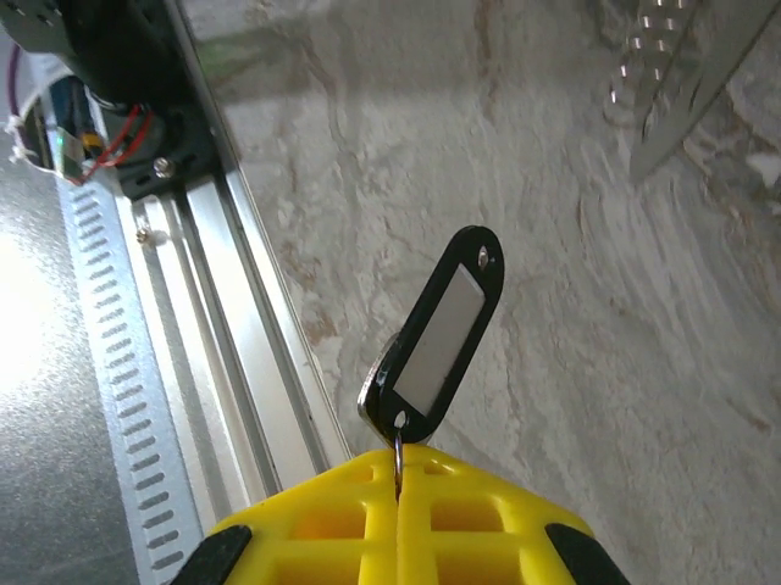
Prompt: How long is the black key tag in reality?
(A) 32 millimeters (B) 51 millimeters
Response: (B)

